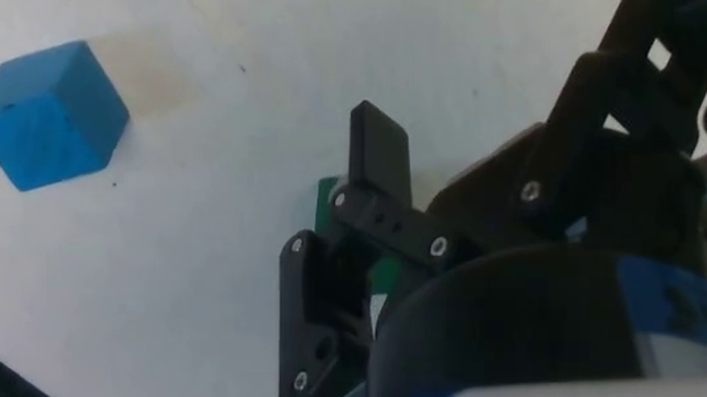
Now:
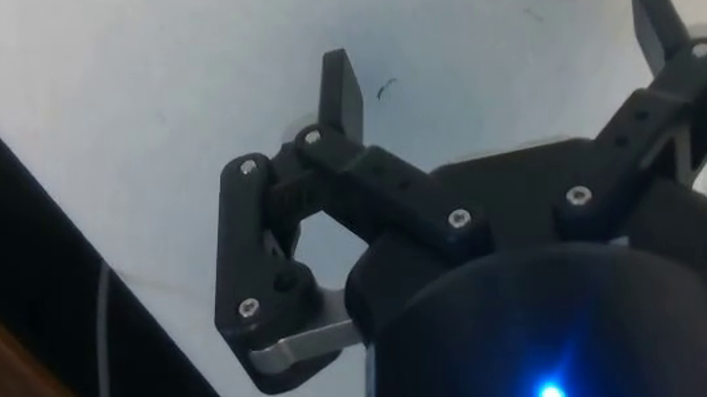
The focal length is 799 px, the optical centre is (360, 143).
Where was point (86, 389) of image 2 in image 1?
out of view
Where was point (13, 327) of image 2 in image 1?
out of view
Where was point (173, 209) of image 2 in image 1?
out of view
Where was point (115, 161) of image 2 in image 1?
out of view
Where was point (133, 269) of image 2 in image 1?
out of view
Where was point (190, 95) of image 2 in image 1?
out of view
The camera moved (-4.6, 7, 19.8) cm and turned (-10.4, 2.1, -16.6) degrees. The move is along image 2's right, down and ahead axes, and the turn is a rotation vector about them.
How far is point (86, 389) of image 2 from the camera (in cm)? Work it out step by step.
In image 1: out of view, so can't triangulate
Depth by eye ~ 76.6 cm
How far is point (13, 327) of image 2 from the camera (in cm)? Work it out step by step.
In image 1: out of view, so can't triangulate
Depth by eye ~ 69.9 cm
